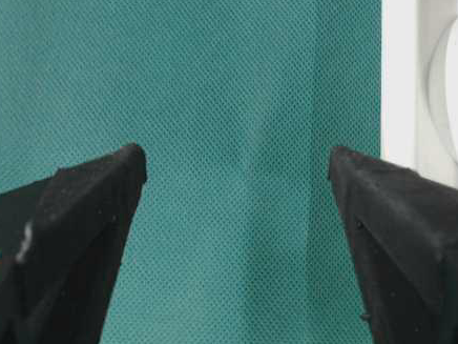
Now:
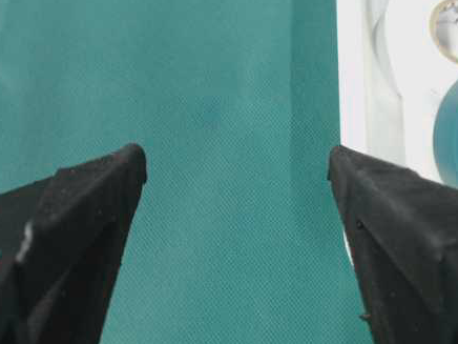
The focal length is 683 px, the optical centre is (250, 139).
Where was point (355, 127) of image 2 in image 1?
hidden
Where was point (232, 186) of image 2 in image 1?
[227, 297]
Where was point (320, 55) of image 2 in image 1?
[353, 102]
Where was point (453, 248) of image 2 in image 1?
on the gripper
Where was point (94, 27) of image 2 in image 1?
[39, 65]
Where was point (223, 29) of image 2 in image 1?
[220, 65]
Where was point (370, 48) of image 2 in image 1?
[420, 93]
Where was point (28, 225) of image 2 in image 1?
on the gripper
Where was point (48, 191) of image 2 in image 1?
on the gripper
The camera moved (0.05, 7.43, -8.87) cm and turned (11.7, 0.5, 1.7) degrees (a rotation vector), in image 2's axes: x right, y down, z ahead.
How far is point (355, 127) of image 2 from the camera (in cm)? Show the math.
In image 1: hidden, so can't triangulate
Estimated depth ≈ 26.9 cm
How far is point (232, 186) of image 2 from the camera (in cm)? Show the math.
In image 1: (227, 297)
Lens distortion: small
Corrected for the turn = (227, 297) rotated by (-11.7, -0.5, -1.7) degrees = (226, 454)
Shift in y = 454 - 186 = 268 px
Pixels from centre = 454 - 139 = 315 px
Depth = (focal length × move down - pixels from centre × move ahead) / shift = (683 × 7.43 - 315 × (-8.87)) / 268 = (5074.69 - (-2794.05)) / 268 = 7868.74 / 268 = 29.4 cm
